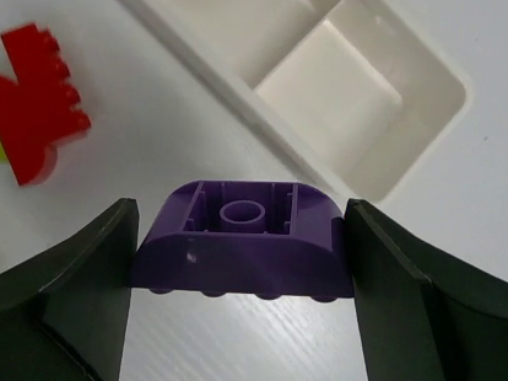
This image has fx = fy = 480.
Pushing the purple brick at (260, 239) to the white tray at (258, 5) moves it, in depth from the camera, farther
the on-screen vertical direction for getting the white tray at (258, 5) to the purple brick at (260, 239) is down
